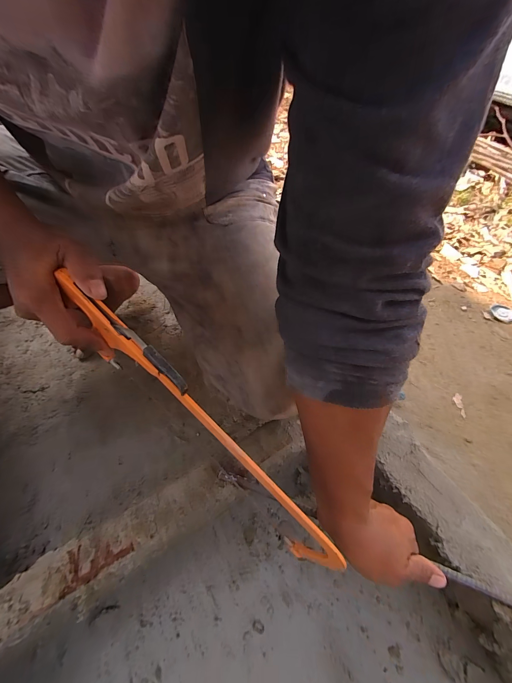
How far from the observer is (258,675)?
363mm

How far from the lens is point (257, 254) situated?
0.36 meters

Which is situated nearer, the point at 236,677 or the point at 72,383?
the point at 236,677

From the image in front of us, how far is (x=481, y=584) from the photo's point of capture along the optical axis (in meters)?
0.31

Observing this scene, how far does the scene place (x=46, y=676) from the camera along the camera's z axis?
350 millimetres

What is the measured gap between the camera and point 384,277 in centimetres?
17.2

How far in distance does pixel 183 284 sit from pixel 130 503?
14.71 inches

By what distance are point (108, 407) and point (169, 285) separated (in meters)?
0.33

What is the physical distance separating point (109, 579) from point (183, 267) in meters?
0.38

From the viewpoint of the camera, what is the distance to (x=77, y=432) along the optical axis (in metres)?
0.54

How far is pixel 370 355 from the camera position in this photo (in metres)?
0.19

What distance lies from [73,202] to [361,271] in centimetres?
40.9

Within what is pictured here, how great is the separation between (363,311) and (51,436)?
1.980 feet

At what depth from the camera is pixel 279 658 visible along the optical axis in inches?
14.67

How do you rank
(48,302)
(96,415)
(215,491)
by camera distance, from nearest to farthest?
1. (48,302)
2. (215,491)
3. (96,415)

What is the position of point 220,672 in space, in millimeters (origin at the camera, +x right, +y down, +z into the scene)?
(-46, 434, 364)

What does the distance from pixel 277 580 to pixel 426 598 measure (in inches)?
8.26

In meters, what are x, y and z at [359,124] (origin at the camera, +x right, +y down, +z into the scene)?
(0.054, -0.114, 0.146)

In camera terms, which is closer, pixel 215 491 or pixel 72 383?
pixel 215 491

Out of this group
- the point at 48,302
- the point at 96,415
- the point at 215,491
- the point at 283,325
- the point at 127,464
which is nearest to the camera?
the point at 283,325

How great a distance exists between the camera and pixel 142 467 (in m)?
0.50

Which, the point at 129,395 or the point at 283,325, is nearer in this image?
the point at 283,325

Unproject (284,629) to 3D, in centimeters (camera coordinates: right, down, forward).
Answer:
(4.0, 40.2, 38.8)
